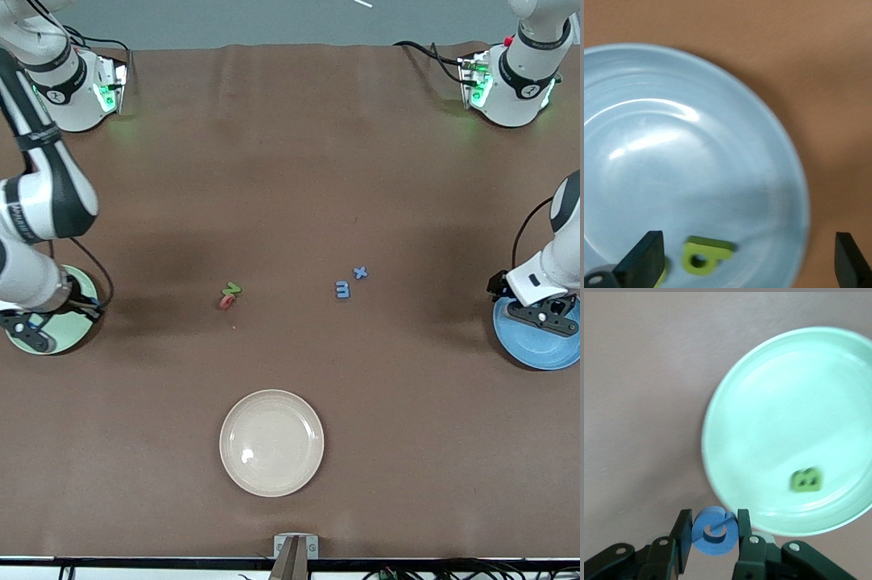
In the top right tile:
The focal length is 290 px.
Q: What distance is the small green letter at pixel column 707, row 255 from the camera at, in m? Return JSON.
A: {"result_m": 0.190}
Q: Looking at the small green letter at pixel column 707, row 255, how wide is it, in m? Return JSON.
A: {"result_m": 0.028}
